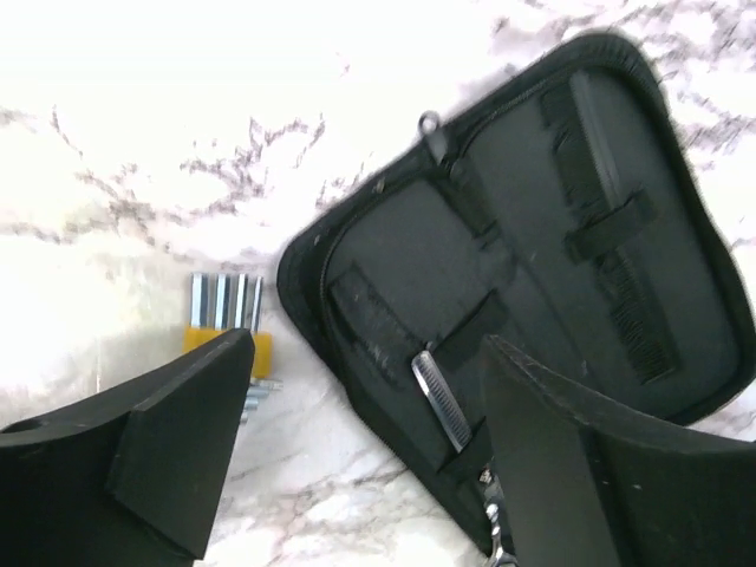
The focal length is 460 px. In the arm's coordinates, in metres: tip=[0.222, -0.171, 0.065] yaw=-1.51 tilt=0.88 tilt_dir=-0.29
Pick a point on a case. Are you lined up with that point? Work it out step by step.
Case: pixel (541, 221)
Going straight down, the gripper lands at: (322, 327)
Error right in the image ~ 0.108 m
Error up in the image ~ 0.047 m
Image right, in the arm's axes = (cos(yaw), sin(yaw)) = (cos(-1.51), sin(-1.51)) = (0.061, -0.998)
Image up, in the arm's axes = (-sin(yaw), cos(yaw)) = (0.998, 0.061)
Move = error right * image right + error up * image up = 0.108 * (0.061, -0.998) + 0.047 * (0.998, 0.061) = (0.053, -0.105) m
Goal = tip + move = (0.222, -0.171) + (0.053, -0.105) = (0.275, -0.276) m
Length of the move = sqrt(0.053**2 + (-0.105)**2) = 0.118 m
Lined up (within 0.02 m)? 0.118 >= 0.02, so no
